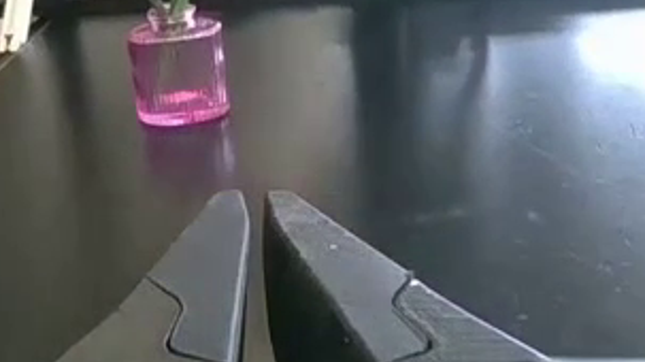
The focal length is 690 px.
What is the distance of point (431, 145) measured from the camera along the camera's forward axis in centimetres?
45.8

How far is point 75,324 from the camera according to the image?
31.9 centimetres

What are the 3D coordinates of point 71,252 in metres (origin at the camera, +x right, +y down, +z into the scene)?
(-0.137, 0.039, 0.367)

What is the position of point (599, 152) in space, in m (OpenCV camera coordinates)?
(0.161, -0.019, 0.446)

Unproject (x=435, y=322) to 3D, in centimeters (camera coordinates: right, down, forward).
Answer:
(1.0, 1.3, 7.0)

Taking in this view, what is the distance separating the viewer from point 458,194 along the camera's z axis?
16.13 inches

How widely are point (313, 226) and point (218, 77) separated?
1.358 ft

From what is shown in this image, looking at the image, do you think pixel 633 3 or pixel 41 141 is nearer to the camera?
pixel 41 141

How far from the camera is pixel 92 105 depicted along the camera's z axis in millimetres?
529

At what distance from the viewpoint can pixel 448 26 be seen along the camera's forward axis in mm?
645

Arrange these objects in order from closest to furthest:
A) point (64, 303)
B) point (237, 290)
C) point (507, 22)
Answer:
point (237, 290)
point (64, 303)
point (507, 22)

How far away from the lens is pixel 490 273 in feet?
1.155

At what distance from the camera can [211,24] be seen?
47.7 cm

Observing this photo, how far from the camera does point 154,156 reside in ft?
1.499

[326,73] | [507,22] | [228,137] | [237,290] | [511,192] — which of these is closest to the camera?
[237,290]

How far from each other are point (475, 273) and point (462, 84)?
221 mm

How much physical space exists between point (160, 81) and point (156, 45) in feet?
0.087

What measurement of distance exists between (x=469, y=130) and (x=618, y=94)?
0.384ft

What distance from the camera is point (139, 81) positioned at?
0.481 m

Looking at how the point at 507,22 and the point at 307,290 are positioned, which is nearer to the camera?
the point at 307,290

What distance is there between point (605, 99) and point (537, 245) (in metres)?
0.186

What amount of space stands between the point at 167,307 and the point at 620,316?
0.298 m

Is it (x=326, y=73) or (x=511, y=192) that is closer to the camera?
(x=511, y=192)
